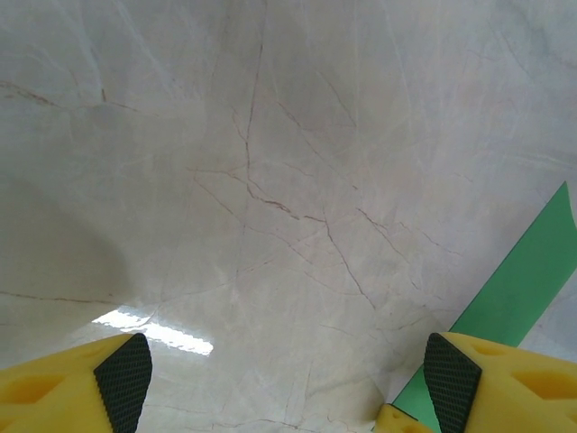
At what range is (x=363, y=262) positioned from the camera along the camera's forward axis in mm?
152

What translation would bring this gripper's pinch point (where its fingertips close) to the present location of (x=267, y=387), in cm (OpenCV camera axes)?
(-0.8, 3.6, 5.5)

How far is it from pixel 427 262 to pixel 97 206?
149 mm

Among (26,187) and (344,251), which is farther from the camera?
(344,251)

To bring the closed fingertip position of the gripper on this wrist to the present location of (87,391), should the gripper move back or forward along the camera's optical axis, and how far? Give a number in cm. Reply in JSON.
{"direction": "back", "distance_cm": 2.6}

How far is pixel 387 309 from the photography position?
0.172m

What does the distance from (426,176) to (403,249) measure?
0.113ft

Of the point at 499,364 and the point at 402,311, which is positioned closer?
the point at 499,364

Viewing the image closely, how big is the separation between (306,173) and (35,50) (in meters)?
0.080

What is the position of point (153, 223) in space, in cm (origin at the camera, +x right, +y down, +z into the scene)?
(-3.7, 0.2, 10.1)

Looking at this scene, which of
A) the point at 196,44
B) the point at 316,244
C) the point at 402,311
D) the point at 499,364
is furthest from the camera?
the point at 402,311

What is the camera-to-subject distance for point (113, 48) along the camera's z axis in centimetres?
8.3

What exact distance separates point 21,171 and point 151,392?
81 mm

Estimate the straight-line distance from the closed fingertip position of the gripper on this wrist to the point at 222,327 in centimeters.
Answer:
4.0

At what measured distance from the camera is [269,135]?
0.110 meters

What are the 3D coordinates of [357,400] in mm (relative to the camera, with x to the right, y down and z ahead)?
(39, 97, 186)

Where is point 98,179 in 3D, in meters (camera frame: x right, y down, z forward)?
(-0.047, -0.010, 0.090)

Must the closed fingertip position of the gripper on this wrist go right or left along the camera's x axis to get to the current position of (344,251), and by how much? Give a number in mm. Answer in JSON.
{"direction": "right", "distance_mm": 24}

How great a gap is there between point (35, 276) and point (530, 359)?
11.7 cm

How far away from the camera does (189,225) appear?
10.7 cm

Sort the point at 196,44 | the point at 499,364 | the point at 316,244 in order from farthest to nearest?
the point at 316,244, the point at 196,44, the point at 499,364

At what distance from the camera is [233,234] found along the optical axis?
11.5 centimetres

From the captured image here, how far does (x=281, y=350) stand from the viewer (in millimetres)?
144

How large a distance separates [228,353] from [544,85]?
19.8cm

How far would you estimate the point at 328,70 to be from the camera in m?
0.113

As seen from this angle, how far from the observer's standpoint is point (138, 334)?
0.088 meters
